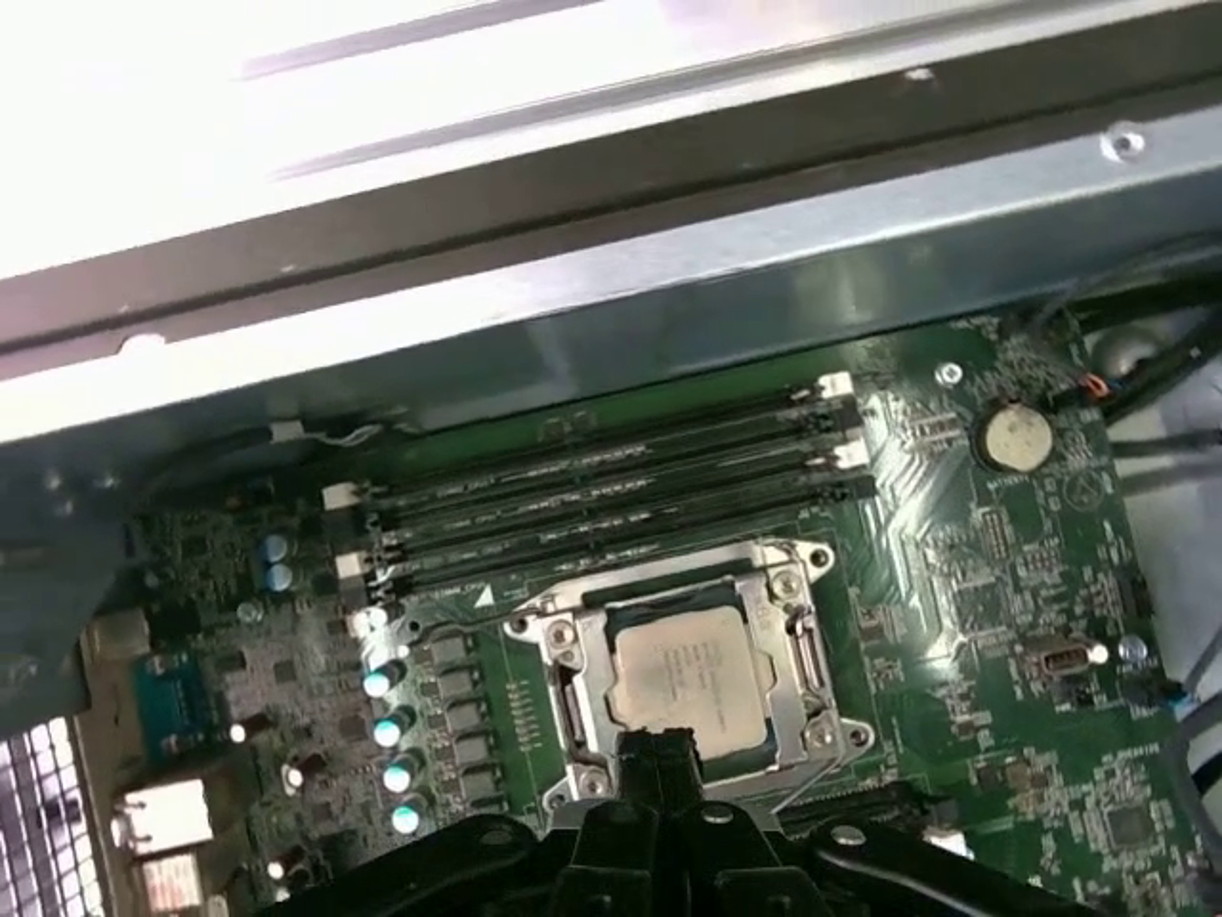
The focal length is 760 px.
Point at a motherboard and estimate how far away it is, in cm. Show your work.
Position in the image: (846, 562)
Edge pixels: (146, 604), (1153, 617)
Apparent size = √((1153 - 146)² + (617 - 604)²) = 1007 px
Physical size ≈ 29.9 cm
Distance = focal length × physical size / apparent size = 760 × 29.9 / 1007 = 22.6 cm
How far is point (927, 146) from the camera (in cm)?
8.5
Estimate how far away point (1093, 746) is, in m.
0.229
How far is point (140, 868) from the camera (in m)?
0.205
